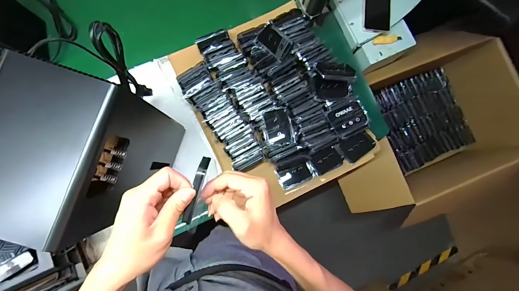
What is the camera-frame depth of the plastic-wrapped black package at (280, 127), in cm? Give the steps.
Edge pixels: (274, 109), (280, 145)
Actual size across the line of sight ≈ 8.8 cm
Size in pixels = √((280 - 274)² + (145 - 109)²) = 36 px
Focal length ≈ 230 px
Depth = focal length × actual size / size in pixels = 230 × 8.8 / 36 = 56.2 cm
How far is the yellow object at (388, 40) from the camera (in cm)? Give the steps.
Edge pixels: (372, 40), (401, 39)
Actual size across the line of sight ≈ 8.3 cm
Size in pixels = √((401 - 372)² + (40 - 39)²) = 29 px
Depth = focal length × actual size / size in pixels = 230 × 8.3 / 29 = 65.8 cm
